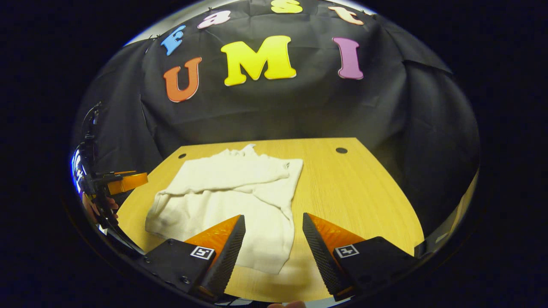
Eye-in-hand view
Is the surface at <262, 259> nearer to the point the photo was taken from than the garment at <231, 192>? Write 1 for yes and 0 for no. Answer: 1
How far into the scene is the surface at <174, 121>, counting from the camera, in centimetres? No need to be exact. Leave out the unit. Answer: 74
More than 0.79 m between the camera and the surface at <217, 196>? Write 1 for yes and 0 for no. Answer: 0
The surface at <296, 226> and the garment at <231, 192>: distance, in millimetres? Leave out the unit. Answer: 231
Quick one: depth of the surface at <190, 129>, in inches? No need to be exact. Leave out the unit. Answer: 30
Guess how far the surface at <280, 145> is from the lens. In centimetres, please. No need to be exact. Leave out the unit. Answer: 69
